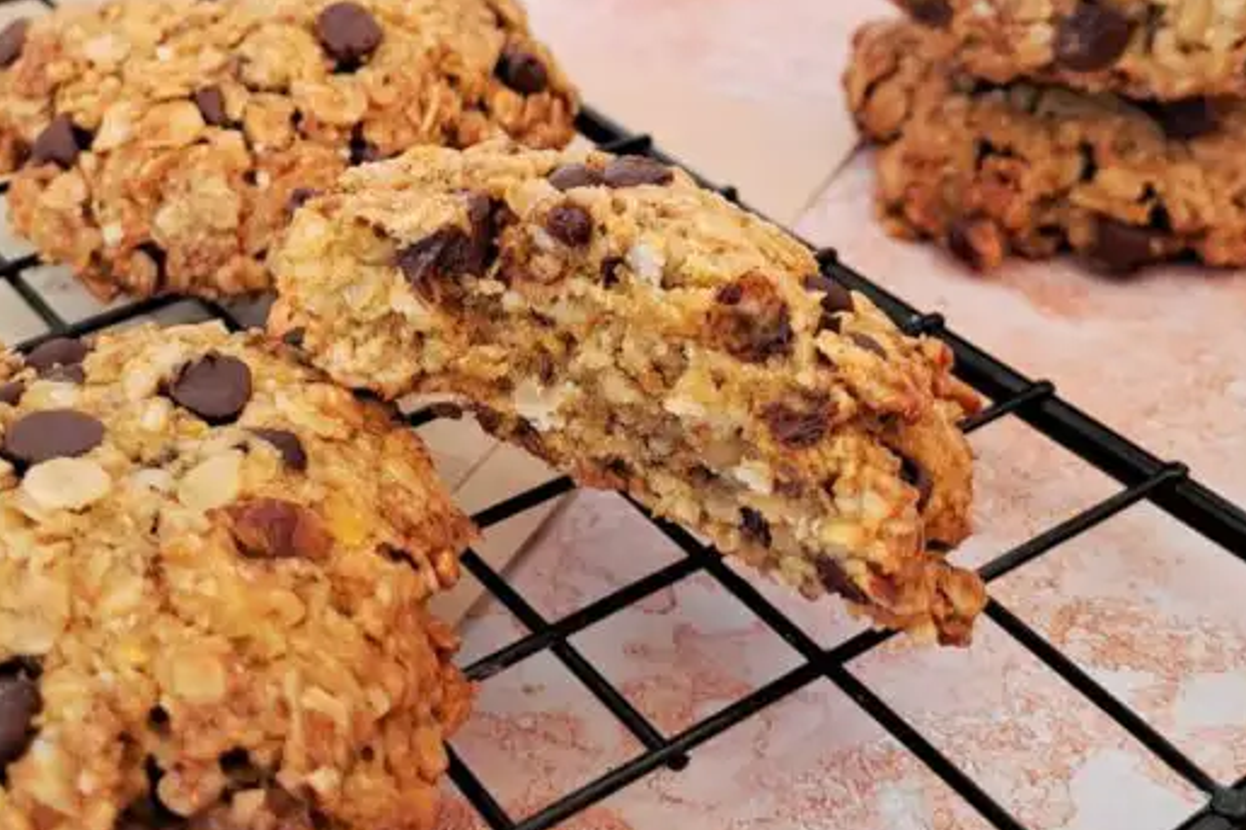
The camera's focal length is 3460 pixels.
**Question:** So how far away from us is the broken cookie half in this picture?
**Answer:** It's about 33.8cm away.

**Question:** Looking at this photo, what's the depth of the surface at 127,722?
**Answer:** About 30.5cm from the camera.

**Question:** Depth estimate for the surface at 601,339, please.
**Answer:** 34.0cm, roughly.

**Question:** quick q: the surface at 371,252 under 20cm from the cam? Return a boolean.
**Answer:** false

**Question:** distance from camera to the surface at 1133,223?
**Answer:** The surface at 1133,223 sits about 44.3cm away.

**Question:** How far do you reckon the broken cookie half at 654,359 is from the surface at 601,339?
**Answer:** Straight line: 0.6cm.

